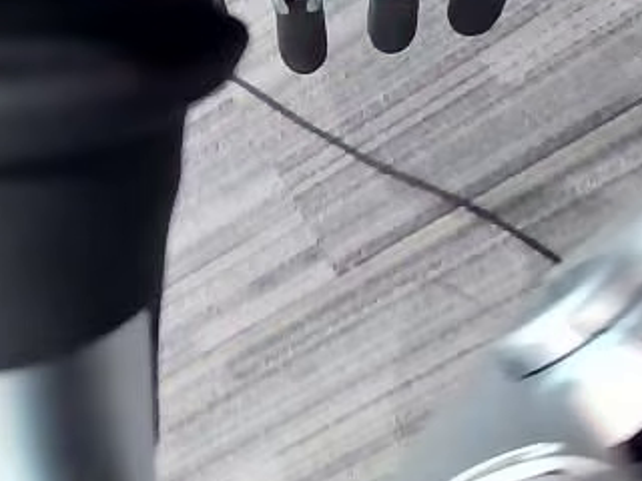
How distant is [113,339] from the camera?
65 mm

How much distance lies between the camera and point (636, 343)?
285 millimetres

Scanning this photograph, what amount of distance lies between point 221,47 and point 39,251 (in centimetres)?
2.6

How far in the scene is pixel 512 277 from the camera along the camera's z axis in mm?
533

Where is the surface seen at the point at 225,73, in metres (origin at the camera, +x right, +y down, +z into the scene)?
(-0.010, -0.017, 0.061)

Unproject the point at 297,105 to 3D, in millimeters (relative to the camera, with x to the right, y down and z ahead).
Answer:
(-22, -130, 564)

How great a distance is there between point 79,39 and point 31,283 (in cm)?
2.4

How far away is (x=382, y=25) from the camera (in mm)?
194

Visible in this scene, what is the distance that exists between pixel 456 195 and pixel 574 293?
0.792 feet

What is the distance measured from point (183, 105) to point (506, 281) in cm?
51.0

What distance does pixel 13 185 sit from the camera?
0.169 ft

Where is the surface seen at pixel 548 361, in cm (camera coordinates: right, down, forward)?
(11.0, 5.8, 30.0)

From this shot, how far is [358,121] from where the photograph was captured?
553mm

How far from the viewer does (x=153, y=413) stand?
0.249 feet

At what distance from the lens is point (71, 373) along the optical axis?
2.49 inches

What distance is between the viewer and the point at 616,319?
290mm

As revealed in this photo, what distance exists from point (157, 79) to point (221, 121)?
0.55 m
